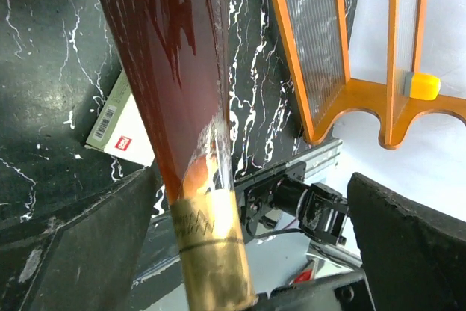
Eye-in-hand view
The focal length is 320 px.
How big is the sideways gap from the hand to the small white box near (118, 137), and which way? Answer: Laterally, the small white box near (118, 137) lies away from the gripper tips by 113 millimeters left.
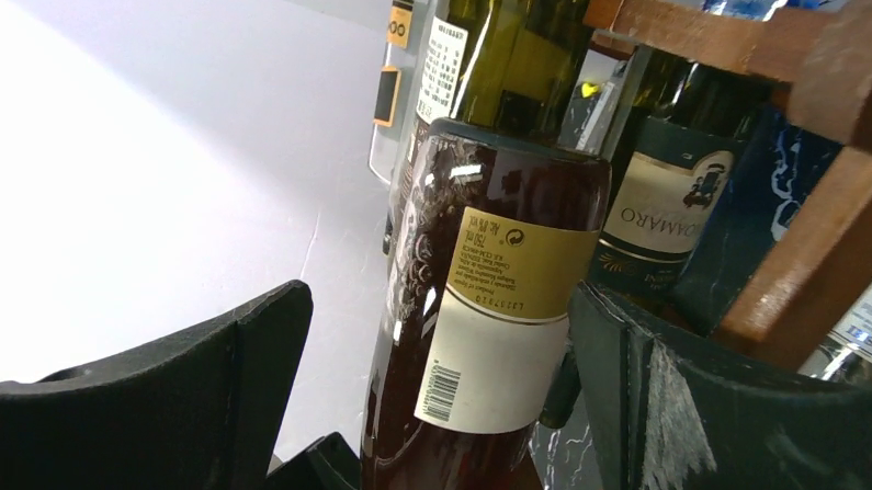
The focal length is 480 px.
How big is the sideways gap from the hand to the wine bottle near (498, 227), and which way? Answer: Laterally, the wine bottle near (498, 227) lies away from the gripper tips by 17 millimeters right.
